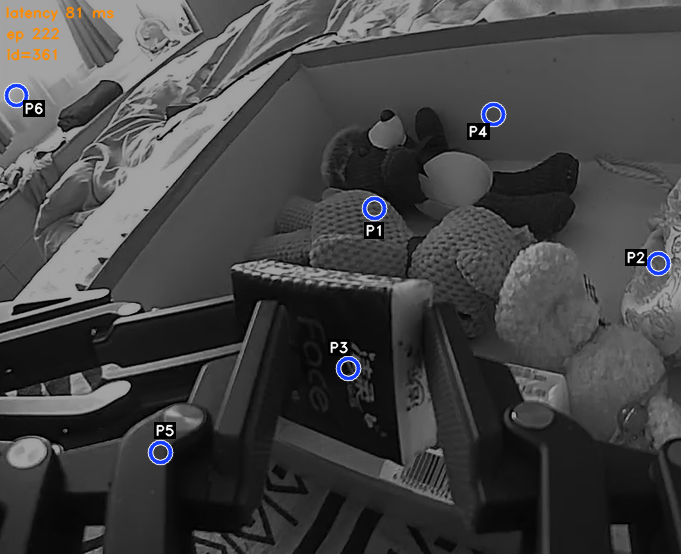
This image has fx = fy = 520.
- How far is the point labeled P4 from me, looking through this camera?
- 301 millimeters
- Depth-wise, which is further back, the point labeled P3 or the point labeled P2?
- The point labeled P2
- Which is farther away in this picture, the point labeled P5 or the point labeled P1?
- The point labeled P1
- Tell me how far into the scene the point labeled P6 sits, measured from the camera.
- 2009 millimeters
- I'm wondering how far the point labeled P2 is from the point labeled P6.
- 2585 millimeters
